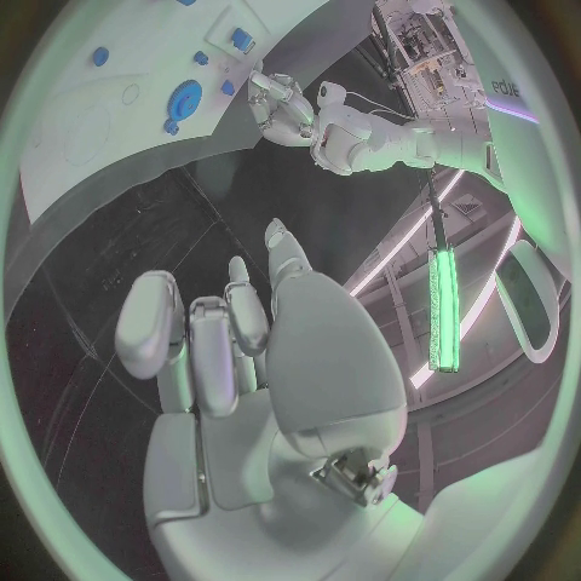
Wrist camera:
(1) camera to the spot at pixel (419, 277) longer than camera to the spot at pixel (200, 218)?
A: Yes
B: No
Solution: A
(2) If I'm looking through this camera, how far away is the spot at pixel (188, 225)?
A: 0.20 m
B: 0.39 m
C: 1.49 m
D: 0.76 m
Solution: D
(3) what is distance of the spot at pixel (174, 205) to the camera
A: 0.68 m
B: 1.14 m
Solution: A
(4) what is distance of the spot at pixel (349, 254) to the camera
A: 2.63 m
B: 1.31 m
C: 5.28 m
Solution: B
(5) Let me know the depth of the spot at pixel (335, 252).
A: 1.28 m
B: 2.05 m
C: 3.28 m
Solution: A
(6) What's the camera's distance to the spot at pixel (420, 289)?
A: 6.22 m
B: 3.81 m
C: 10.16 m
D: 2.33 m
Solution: D
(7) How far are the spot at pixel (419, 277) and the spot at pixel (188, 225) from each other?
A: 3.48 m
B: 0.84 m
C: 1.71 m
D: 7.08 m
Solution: A
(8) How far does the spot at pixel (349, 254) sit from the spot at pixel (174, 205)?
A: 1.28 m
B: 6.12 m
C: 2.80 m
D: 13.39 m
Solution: A
